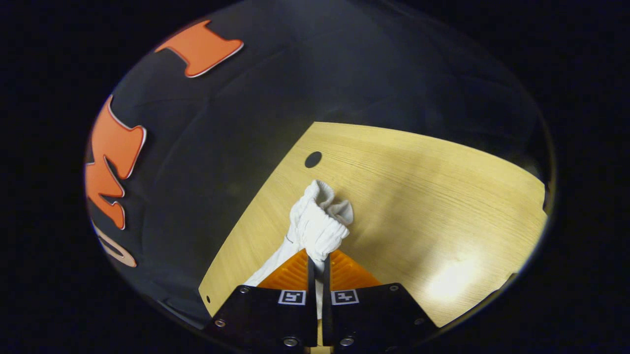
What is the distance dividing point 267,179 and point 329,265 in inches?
16.33

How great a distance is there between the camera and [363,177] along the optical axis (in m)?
0.278

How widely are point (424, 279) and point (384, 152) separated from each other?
0.839 ft

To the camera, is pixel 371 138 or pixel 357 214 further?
pixel 371 138

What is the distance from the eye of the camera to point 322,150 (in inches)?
15.52

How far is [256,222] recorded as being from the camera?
1.296ft

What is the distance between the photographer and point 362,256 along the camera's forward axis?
0.199 metres

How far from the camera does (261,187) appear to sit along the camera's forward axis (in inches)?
18.76

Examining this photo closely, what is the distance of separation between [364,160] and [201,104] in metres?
0.381

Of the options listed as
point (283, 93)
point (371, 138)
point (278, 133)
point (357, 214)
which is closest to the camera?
point (357, 214)

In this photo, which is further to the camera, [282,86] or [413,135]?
[282,86]

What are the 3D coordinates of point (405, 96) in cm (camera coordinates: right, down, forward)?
(33.5, -35.9, 44.4)

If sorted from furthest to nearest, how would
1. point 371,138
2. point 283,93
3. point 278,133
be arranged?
point 278,133 → point 283,93 → point 371,138

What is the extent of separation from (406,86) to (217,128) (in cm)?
62.9

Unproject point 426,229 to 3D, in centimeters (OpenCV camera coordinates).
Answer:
(14.8, 7.5, 16.6)

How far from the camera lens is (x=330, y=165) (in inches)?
13.64

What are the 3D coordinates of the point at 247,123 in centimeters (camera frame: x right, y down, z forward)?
(-17.2, -16.5, 34.8)

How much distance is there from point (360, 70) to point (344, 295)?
0.594m

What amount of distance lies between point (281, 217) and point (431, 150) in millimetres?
346

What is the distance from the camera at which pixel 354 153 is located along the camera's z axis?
0.326 meters

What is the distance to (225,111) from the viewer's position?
29.1 centimetres

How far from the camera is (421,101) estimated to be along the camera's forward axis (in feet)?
1.441

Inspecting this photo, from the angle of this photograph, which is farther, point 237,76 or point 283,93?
point 283,93
